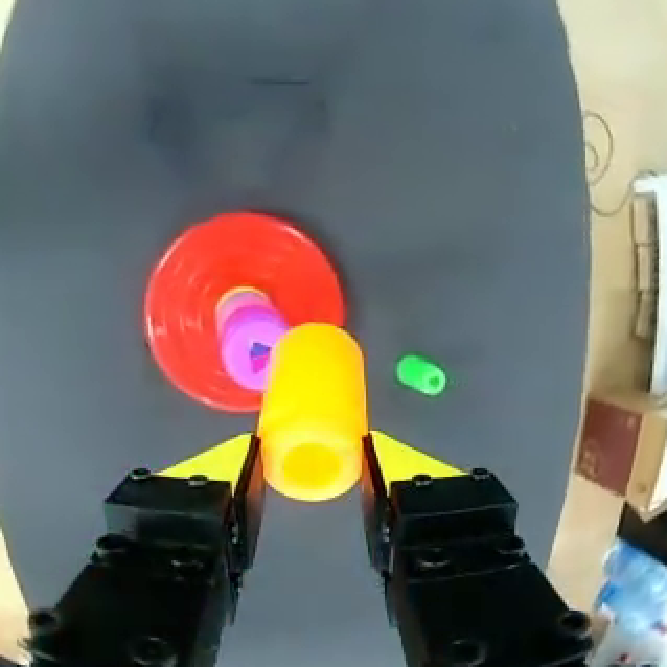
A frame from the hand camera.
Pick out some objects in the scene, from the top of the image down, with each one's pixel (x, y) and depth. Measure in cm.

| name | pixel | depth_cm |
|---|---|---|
| cardboard box | [642, 208] | 138.7 |
| red plate | [218, 256] | 35.1 |
| cardboard box | [647, 272] | 138.5 |
| cardboard box | [645, 327] | 138.8 |
| green cup | [417, 373] | 39.0 |

